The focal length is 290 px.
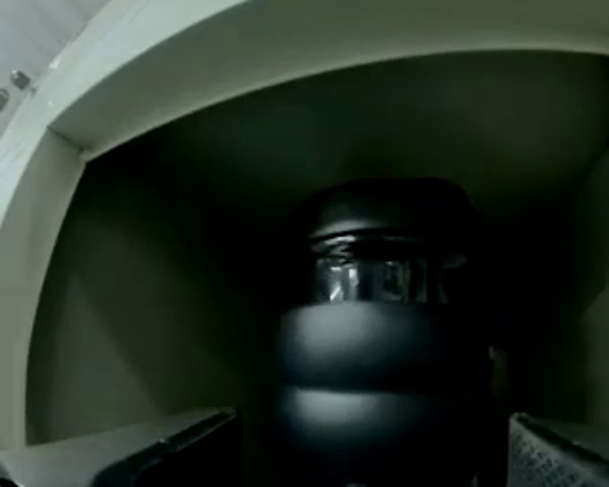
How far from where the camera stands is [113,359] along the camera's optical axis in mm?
124

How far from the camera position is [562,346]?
0.16m

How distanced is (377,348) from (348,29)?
3.89 inches

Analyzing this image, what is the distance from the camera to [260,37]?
0.254 feet

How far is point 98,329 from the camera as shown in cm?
12.3

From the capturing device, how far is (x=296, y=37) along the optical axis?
7.5cm

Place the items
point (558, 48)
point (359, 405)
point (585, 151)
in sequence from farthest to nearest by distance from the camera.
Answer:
point (585, 151) → point (359, 405) → point (558, 48)

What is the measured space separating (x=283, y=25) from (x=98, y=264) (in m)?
0.13

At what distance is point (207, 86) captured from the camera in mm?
92

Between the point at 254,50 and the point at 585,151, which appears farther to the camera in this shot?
the point at 585,151

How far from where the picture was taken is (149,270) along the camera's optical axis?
153 mm

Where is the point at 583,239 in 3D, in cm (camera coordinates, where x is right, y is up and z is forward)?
(18.3, 0.7, 13.8)

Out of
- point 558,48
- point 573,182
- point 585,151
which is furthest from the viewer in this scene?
point 573,182

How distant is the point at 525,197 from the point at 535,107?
2.85 inches

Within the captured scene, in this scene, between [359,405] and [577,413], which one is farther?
[577,413]

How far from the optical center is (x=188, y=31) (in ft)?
0.26

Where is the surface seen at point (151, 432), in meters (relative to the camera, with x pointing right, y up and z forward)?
(-0.047, -0.054, 0.073)

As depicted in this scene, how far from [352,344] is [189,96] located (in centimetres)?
10.3

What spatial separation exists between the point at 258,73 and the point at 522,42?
76 mm

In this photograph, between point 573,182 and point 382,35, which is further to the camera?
point 573,182

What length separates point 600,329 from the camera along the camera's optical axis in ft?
0.37

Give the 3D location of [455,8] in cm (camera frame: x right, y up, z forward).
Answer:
(3.5, 6.2, 5.7)
